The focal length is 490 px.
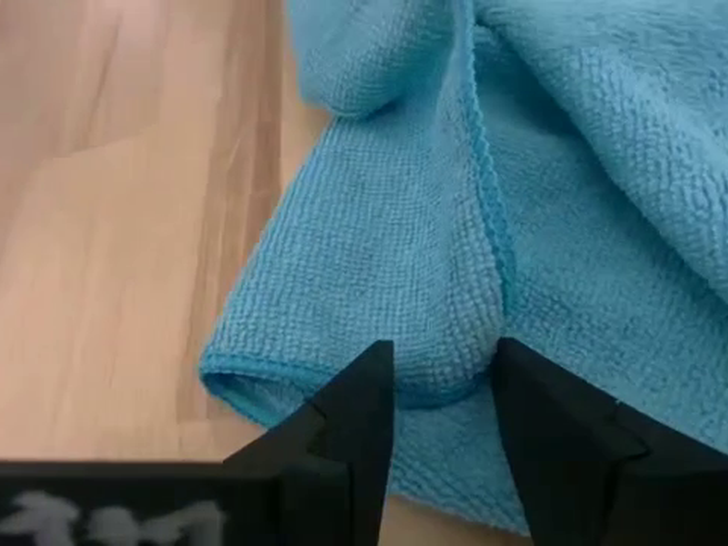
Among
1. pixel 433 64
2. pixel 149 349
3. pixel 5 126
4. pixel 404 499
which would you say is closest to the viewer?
pixel 404 499

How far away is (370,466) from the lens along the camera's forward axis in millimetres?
72

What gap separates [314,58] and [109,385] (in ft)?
0.37

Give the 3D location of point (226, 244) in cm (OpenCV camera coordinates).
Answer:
(-3.8, -0.8, 13.9)

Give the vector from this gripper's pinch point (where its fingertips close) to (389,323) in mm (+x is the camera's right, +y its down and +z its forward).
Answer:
(-11, -6, 13)

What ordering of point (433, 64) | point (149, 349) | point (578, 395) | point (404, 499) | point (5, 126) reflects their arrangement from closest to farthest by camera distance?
point (578, 395) → point (404, 499) → point (149, 349) → point (433, 64) → point (5, 126)

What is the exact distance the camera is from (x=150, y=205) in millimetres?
152

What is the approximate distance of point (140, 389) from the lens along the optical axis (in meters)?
0.13

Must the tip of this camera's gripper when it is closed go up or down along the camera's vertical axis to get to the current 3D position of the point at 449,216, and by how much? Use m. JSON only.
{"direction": "up", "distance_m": 0.034}

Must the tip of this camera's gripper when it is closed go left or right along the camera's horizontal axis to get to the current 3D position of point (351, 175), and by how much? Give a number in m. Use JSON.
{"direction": "left", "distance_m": 0.021}

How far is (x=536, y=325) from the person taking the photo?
0.12 m

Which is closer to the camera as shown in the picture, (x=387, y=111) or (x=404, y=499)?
(x=404, y=499)

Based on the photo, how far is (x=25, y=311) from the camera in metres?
0.14

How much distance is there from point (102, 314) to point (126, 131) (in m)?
0.07

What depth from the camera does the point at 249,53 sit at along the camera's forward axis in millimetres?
172

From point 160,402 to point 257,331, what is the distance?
29 millimetres

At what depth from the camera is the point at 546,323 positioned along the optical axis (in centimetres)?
11.6

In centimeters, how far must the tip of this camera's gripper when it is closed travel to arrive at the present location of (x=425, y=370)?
0.5

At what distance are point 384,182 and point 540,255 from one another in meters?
0.05

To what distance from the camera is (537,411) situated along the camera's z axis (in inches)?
3.08

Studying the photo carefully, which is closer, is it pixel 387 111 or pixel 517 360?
pixel 517 360

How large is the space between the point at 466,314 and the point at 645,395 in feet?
0.14

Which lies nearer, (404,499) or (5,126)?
(404,499)

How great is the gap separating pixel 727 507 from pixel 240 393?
0.11 meters

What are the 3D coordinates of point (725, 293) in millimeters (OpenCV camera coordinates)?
(81, 5, 104)

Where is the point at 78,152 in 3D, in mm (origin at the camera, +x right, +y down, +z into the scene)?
(-95, -40, 170)

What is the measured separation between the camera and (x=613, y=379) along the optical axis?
10.6 cm
